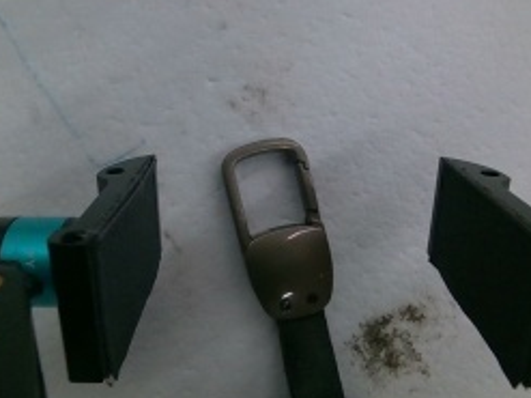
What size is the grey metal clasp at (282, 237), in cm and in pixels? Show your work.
Real span ~ 4.3 cm
Endpoints: (259, 143), (301, 314)
Span in the image = sqrt((301 - 259)**2 + (314 - 143)**2) = 176 px
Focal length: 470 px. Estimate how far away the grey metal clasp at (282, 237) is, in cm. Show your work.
Distance from the camera = focal length * real span / span in the image = 470 * 4.3 / 176 = 11.5 cm
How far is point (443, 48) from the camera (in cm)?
12.5
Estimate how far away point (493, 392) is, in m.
0.126
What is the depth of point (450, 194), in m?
0.091
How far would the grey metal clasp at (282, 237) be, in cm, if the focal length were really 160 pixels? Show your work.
Distance from the camera = focal length * real span / span in the image = 160 * 4.3 / 176 = 3.9 cm
